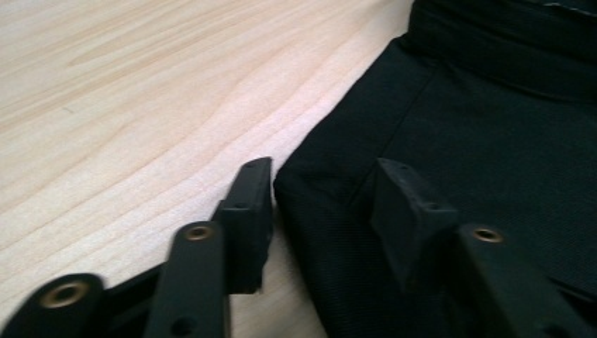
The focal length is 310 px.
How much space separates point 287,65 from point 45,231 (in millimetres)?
115

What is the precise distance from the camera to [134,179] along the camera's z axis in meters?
0.116

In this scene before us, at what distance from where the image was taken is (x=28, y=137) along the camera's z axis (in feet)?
0.405

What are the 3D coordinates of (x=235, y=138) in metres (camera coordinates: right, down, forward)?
(-0.025, -0.012, 0.124)

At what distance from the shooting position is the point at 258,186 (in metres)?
0.080

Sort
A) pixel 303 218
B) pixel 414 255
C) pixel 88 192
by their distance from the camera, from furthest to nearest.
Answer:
1. pixel 88 192
2. pixel 303 218
3. pixel 414 255

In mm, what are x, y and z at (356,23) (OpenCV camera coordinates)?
(30, -75, 156)

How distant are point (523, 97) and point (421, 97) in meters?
0.041

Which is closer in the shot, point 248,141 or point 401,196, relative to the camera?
point 401,196

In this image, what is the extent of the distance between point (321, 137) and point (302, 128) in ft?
0.072

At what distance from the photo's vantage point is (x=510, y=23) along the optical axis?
12.9cm

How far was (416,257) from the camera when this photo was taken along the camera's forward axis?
6.9 centimetres

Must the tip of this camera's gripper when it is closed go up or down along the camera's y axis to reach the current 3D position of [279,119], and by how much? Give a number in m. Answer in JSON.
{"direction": "up", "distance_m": 0.029}

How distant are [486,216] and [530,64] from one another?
0.069m

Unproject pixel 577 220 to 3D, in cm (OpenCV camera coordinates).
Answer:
(8.6, 1.6, 9.3)

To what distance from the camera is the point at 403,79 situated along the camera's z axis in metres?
0.126

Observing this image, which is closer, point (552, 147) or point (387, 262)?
point (387, 262)

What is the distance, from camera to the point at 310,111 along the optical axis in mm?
131

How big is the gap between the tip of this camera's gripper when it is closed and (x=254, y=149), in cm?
3.2

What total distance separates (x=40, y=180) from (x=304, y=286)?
0.107 metres

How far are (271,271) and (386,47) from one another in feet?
0.376

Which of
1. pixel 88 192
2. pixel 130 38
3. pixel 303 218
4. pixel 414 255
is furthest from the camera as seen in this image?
pixel 130 38

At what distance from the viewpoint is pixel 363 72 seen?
0.139 meters

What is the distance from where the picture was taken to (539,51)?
117 mm

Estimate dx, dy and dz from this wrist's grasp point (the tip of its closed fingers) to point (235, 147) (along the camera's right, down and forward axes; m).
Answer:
(-0.035, -0.016, 0.009)

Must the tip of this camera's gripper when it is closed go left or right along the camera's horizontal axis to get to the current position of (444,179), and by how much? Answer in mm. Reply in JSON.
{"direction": "right", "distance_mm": 38}
